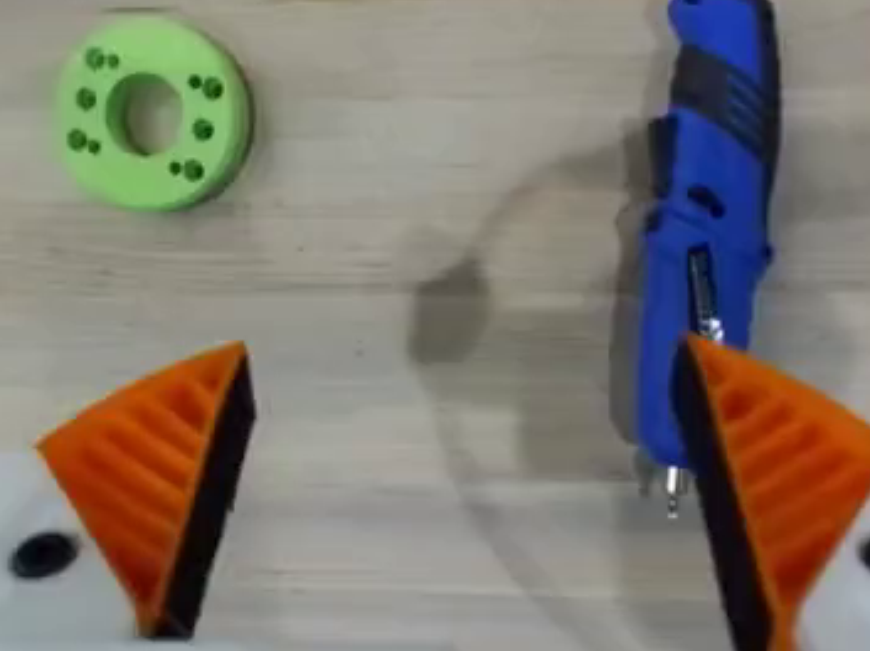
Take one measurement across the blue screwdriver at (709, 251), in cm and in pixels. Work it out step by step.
Actual size: about 5.3 cm
Edge pixels: (642, 246), (770, 257)
Apparent size = sqrt((770 - 642)^2 + (257 - 246)^2) = 128 px
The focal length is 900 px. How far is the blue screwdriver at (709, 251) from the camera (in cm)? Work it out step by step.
Depth = focal length * actual size / apparent size = 900 * 5.3 / 128 = 37.3 cm
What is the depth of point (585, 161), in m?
0.415
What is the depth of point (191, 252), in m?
0.438
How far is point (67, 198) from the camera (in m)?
0.442
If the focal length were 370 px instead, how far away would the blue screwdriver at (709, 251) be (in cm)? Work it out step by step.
Depth = focal length * actual size / apparent size = 370 * 5.3 / 128 = 15.3 cm
